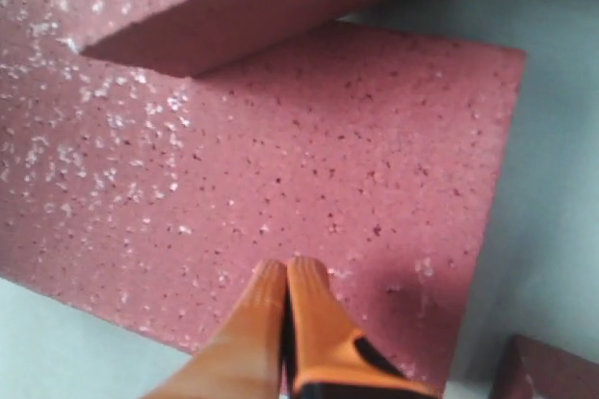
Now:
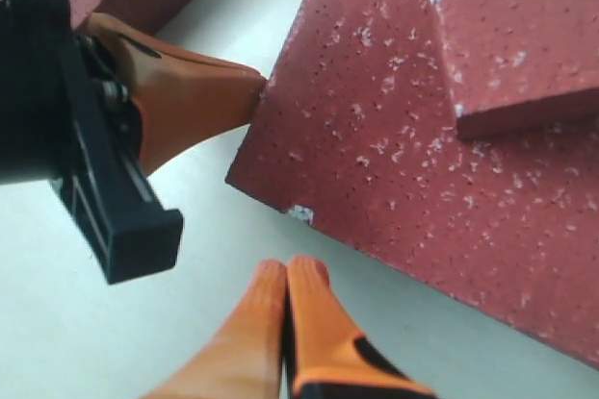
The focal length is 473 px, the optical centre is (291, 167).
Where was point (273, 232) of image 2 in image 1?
hidden
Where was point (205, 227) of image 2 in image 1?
hidden
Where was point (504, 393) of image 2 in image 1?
hidden
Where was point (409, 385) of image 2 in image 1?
on the gripper
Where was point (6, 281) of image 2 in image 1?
out of view
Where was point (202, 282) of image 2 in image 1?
hidden
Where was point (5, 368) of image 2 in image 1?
out of view
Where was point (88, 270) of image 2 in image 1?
out of view
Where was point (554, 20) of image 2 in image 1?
out of view
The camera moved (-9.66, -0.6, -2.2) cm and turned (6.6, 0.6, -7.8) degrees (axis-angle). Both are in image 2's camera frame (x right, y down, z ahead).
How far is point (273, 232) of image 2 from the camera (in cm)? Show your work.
Same point in image 1: hidden, so can't triangulate
Depth by eye ≈ 25.2 cm
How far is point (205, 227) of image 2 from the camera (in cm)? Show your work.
Same point in image 1: hidden, so can't triangulate
Depth by eye ≈ 26.5 cm
